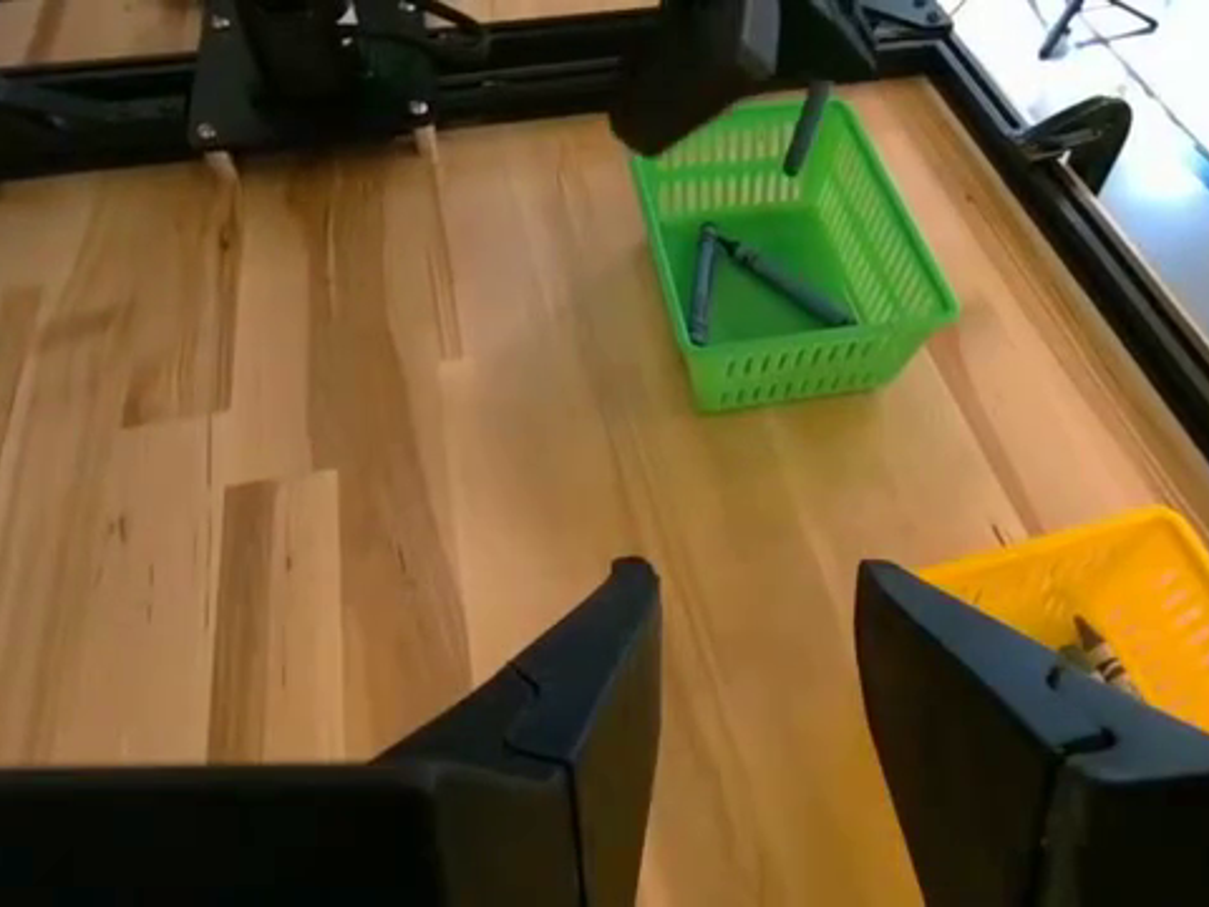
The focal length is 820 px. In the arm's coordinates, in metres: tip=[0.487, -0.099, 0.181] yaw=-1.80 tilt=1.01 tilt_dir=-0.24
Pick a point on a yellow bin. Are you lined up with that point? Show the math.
Yellow bin: at (1182, 568)
Spot straight below the gripper: (708, 867)
Error right in the image ~ 0.154 m
Error up in the image ~ 0.082 m
Image right, in the arm's axes = (cos(yaw), sin(yaw)) = (cos(-1.80), sin(-1.80)) = (-0.227, -0.974)
Image up, in the arm's axes = (-sin(yaw), cos(yaw)) = (0.974, -0.227)
Move = error right * image right + error up * image up = 0.154 * (-0.227, -0.974) + 0.082 * (0.974, -0.227) = (0.045, -0.169) m
Goal = tip + move = (0.487, -0.099) + (0.045, -0.169) = (0.532, -0.268) m
Distance to move = sqrt(0.045**2 + (-0.169)**2) = 0.175 m
Lined up (within 0.02 m)? 0.175 >= 0.02, so no
